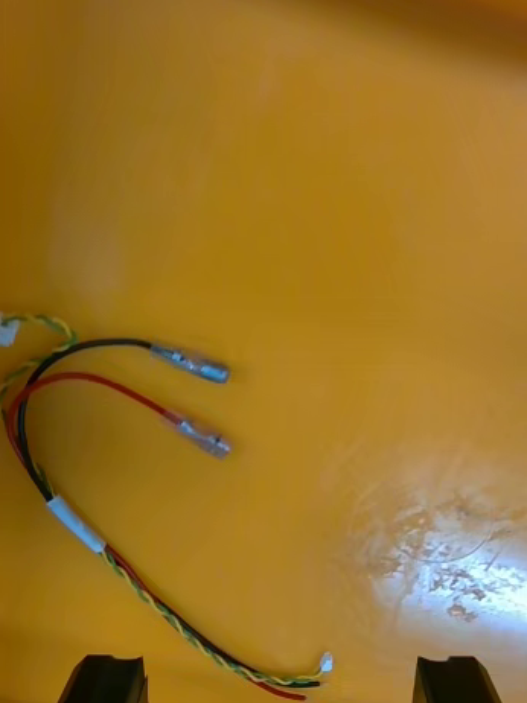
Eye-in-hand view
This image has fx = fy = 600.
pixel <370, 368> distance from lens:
6.5 in.
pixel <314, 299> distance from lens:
6.3 in.
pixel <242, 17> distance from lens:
5.4 in.
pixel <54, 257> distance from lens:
6.3 in.
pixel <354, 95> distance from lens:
5.5 in.
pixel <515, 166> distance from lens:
5.6 in.
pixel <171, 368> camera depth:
6.7 in.
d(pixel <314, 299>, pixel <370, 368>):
1.0 in.
